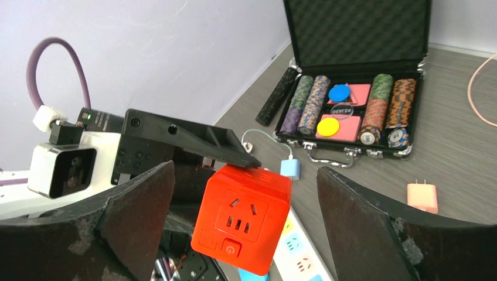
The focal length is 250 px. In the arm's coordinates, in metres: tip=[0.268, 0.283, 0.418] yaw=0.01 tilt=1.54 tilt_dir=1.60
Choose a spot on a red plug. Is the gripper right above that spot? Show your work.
Red plug: at (247, 195)
Going straight down, the gripper lands at: (267, 191)
Offset right in the image ≈ -0.012 m
Offset up in the image ≈ -0.003 m
Image right, in the arm's axes = (cos(yaw), sin(yaw)) = (cos(0.01), sin(0.01)) = (1.000, 0.010)
Image up, in the arm's axes = (-sin(yaw), cos(yaw)) = (-0.010, 1.000)
Move = offset right × image right + offset up × image up = -0.012 × (1.000, 0.010) + (-0.003) × (-0.010, 1.000) = (-0.012, -0.003) m
Goal = tip + move = (0.268, 0.283) + (-0.012, -0.003) = (0.256, 0.280) m
Length of the move = √((-0.012)² + (-0.003)²) = 0.012 m
Lined up (within 0.02 m)? 0.012 < 0.02, so yes
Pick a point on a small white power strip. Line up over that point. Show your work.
Small white power strip: at (297, 260)
Going straight down, the gripper lands at: (267, 191)
Offset right in the image ≈ -0.097 m (as if seen from straight overhead; perspective puts the point's pixel right of the landing spot)
Offset up in the image ≈ 0.030 m (as if seen from straight overhead; perspective puts the point's pixel below the landing spot)
Image right, in the arm's axes = (cos(yaw), sin(yaw)) = (cos(0.01), sin(0.01)) = (1.000, 0.010)
Image up, in the arm's axes = (-sin(yaw), cos(yaw)) = (-0.010, 1.000)
Move = offset right × image right + offset up × image up = -0.097 × (1.000, 0.010) + 0.030 × (-0.010, 1.000) = (-0.097, 0.029) m
Goal = tip + move = (0.268, 0.283) + (-0.097, 0.029) = (0.171, 0.312) m
Length of the move = √((-0.097)² + 0.029²) = 0.101 m
Lined up already (within 0.02 m)? 0.101 ≥ 0.02, so no
